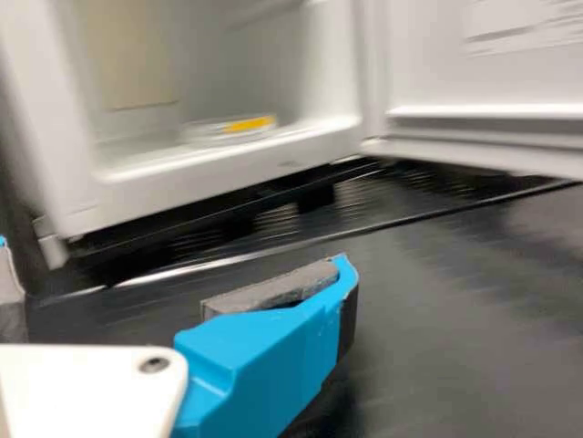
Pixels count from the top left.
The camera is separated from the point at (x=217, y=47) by 60.1 cm.
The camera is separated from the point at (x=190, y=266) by 30.8 cm.
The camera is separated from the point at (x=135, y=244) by 30.7 cm.
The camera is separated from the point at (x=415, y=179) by 44.5 cm.
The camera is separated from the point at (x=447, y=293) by 22.7 cm.
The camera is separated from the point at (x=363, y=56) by 41.7 cm.
